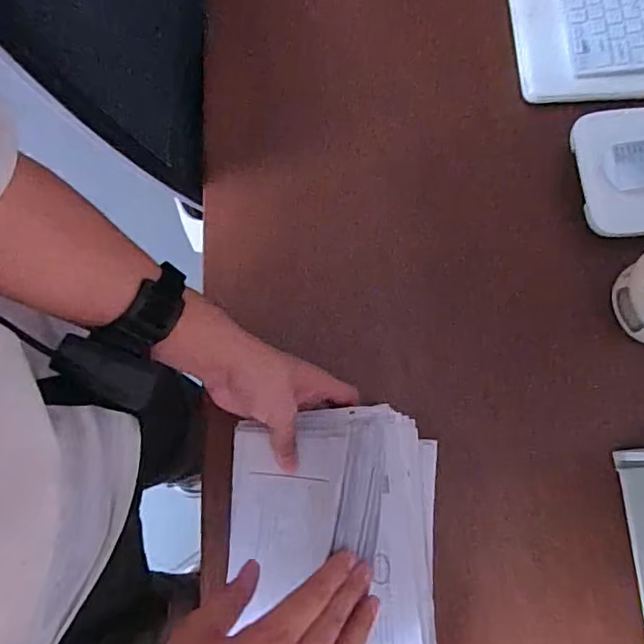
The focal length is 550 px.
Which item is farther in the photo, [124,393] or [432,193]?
[432,193]

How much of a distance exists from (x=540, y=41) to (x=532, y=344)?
34.2cm

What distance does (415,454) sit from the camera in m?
0.506

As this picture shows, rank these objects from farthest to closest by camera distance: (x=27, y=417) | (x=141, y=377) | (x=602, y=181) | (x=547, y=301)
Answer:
(x=547, y=301)
(x=602, y=181)
(x=141, y=377)
(x=27, y=417)

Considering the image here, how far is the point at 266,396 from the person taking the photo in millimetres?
466

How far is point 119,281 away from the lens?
39.1cm

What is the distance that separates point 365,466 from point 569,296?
0.307 metres

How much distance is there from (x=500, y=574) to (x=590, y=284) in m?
0.309

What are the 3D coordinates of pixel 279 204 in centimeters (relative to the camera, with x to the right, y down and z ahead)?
(-4.8, -13.6, 63.0)

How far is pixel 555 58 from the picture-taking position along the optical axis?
1.913 ft

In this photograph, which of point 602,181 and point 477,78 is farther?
point 477,78

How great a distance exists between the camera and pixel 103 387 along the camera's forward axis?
0.416 m

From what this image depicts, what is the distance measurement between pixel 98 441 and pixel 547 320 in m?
0.450

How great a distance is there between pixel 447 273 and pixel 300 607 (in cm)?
39.0

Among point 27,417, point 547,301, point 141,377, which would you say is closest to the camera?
point 27,417

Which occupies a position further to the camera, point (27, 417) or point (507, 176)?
point (507, 176)

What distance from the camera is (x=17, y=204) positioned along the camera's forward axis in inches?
13.49

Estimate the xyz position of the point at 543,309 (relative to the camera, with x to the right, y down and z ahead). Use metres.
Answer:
(0.243, -0.014, 0.585)

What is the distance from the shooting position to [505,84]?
631mm

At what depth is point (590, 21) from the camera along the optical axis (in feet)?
1.904

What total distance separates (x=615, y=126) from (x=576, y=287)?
0.169 metres

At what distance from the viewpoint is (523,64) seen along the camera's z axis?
590mm

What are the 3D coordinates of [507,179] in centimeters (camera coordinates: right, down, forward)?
(21.9, -16.8, 62.3)
